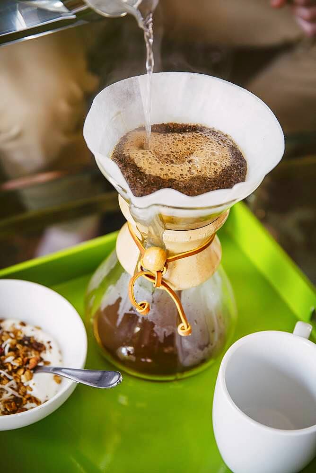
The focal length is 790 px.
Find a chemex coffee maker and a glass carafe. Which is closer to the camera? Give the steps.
Chemex coffee maker: at (171, 228), depth ≈ 58.7 cm
Glass carafe: at (162, 319), depth ≈ 64.9 cm
Comparison: 58.7 < 64.9
Answer: chemex coffee maker
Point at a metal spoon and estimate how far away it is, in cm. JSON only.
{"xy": [85, 375], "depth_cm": 62.7}
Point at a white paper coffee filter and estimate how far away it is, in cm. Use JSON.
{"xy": [185, 109], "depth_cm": 63.4}
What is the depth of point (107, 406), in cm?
66.3
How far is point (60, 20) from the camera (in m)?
0.620
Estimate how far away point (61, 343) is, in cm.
68.2
